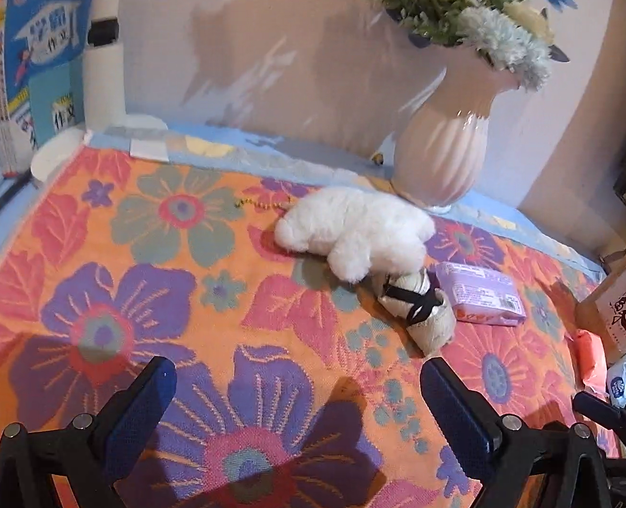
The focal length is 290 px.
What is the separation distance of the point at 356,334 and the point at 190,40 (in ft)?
1.123

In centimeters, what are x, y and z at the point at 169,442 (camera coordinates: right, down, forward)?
(-5.8, 7.7, 9.1)

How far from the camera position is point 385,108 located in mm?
320

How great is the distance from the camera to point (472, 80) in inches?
7.90

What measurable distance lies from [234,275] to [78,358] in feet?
0.322

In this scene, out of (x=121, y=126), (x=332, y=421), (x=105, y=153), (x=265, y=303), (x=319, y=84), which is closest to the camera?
(x=332, y=421)

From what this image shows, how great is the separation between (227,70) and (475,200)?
0.361m

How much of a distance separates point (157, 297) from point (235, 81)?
0.272 meters

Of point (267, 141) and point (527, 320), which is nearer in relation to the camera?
point (527, 320)

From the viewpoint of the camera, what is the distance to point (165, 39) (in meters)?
0.239

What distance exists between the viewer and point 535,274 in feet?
0.867

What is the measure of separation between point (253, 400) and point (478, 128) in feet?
0.917

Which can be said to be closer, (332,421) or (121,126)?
(332,421)

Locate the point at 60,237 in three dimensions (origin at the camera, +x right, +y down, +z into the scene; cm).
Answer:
(-16.1, -1.4, 13.7)

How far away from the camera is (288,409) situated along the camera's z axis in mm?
117

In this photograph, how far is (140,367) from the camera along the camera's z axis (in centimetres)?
11.0

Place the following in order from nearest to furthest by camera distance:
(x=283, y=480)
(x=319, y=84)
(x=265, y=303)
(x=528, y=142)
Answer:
1. (x=283, y=480)
2. (x=265, y=303)
3. (x=319, y=84)
4. (x=528, y=142)

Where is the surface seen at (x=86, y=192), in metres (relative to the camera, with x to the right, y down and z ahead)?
(-0.165, -0.049, 0.165)

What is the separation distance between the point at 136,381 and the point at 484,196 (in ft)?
1.589

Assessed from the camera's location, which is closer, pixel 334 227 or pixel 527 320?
pixel 334 227

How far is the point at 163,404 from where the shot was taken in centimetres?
8.7

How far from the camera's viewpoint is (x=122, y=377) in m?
0.104

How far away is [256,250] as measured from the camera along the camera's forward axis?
0.588ft
